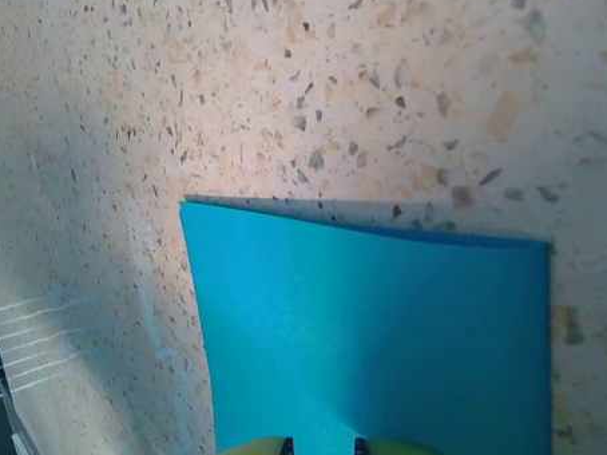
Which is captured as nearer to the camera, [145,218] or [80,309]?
[145,218]

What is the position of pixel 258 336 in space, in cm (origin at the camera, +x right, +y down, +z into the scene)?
(-1.0, 2.4, 11.5)

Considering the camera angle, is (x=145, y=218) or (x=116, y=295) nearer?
(x=145, y=218)

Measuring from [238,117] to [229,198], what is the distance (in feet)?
0.06

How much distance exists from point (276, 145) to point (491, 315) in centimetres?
5.0

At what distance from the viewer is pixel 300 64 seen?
88 mm

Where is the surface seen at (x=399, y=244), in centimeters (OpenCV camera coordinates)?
(1.4, 0.3, 7.7)

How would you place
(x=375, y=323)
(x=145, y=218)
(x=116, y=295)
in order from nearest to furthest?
(x=375, y=323), (x=145, y=218), (x=116, y=295)

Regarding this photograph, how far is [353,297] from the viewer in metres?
0.09

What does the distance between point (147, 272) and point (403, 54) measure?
0.380ft

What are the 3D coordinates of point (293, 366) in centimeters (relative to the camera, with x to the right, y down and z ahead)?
(-0.2, 2.9, 10.7)

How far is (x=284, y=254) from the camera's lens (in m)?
0.10

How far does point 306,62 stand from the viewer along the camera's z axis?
0.09 m

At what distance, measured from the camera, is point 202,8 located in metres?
0.11

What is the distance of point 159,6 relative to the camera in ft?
0.40

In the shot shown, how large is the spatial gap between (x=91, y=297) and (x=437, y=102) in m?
0.19

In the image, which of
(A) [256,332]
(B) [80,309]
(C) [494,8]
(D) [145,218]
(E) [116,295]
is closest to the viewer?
(C) [494,8]

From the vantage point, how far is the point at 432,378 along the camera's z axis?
0.251 ft

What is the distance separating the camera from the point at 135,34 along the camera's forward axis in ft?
0.44

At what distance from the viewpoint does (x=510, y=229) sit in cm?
6.4

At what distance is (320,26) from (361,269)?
0.125 feet

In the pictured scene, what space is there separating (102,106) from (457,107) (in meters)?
0.12

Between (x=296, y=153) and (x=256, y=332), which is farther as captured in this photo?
(x=256, y=332)
